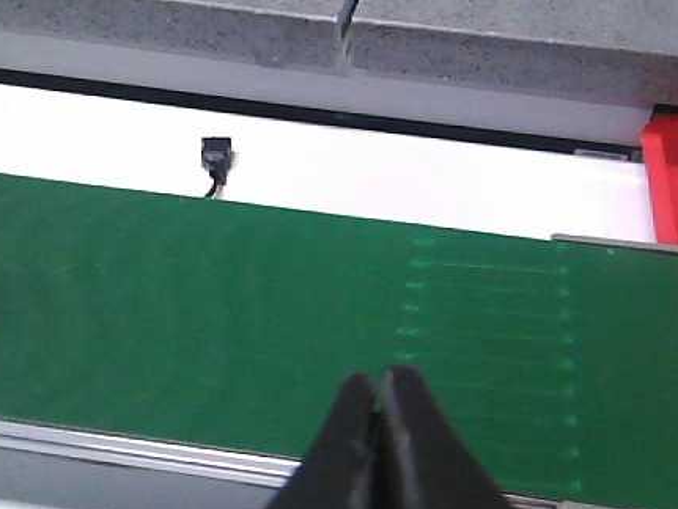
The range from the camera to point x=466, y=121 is 57 centimetres.
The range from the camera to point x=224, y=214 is 42 centimetres.
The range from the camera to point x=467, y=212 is 52 centimetres.
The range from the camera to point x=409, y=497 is 8 centimetres.
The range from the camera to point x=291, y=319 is 37 centimetres.
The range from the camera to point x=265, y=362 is 35 centimetres.
